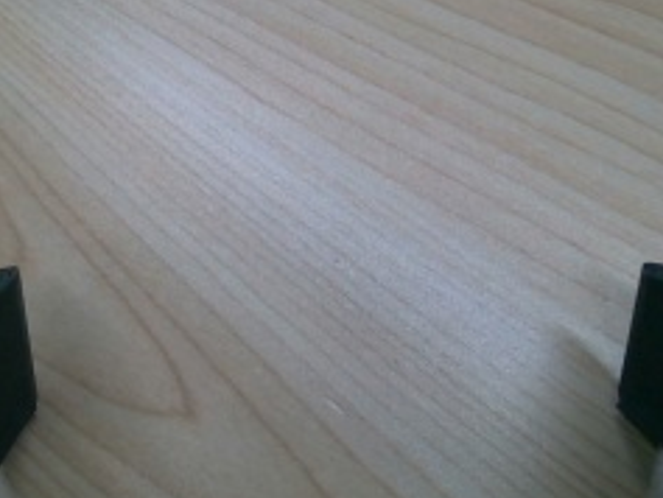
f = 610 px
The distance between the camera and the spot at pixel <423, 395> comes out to 0.099m.
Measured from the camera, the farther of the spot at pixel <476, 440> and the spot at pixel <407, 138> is the spot at pixel <407, 138>.
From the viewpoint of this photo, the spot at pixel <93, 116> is 0.118m away.
